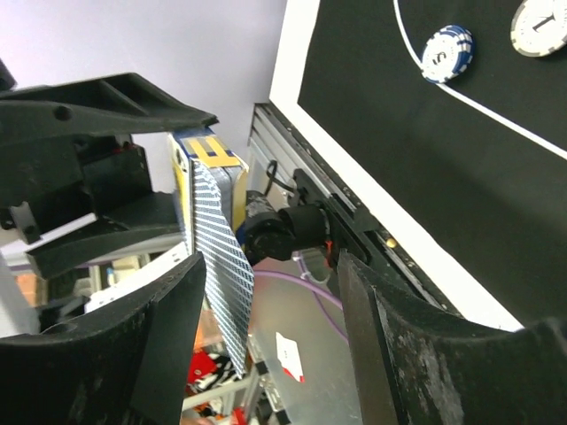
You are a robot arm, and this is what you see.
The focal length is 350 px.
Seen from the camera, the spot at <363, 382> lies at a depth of 95 mm.
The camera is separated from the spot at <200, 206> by 165 mm.
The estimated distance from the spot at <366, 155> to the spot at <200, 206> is 287 mm.
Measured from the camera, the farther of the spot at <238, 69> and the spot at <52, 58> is the spot at <238, 69>.
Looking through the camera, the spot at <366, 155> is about 409 mm away.
